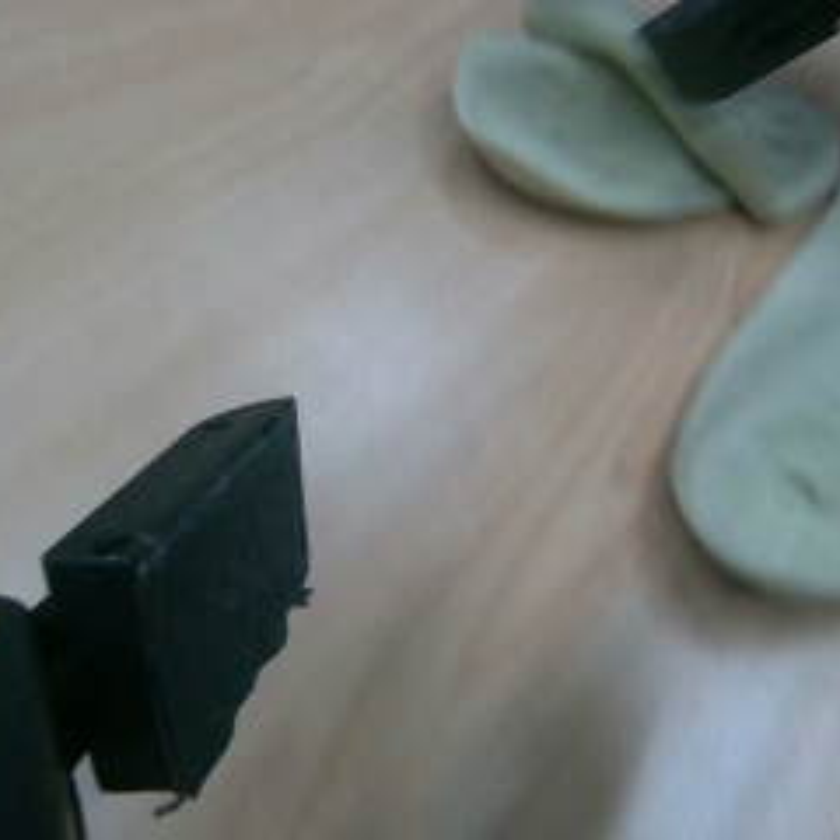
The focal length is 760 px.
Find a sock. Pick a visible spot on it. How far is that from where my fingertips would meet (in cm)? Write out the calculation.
Where the fingertips would meet: at (593, 471), depth ~ 11.4 cm
Sock: at (568, 131), depth ~ 20.2 cm
Ahead = object depth - fingertip depth = 20.2 - 11.4 = 8.8 cm
Right of the fingertips ~ 0.1 cm
Down from the fingertips ~ -8.5 cm
Distance = sqrt(ahead**2 + right**2 + down**2) = sqrt(8.8**2 + 0.1**2 + (-8.5)**2) = 12.2 cm
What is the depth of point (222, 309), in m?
0.151
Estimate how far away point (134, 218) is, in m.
0.159
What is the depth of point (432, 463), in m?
0.143
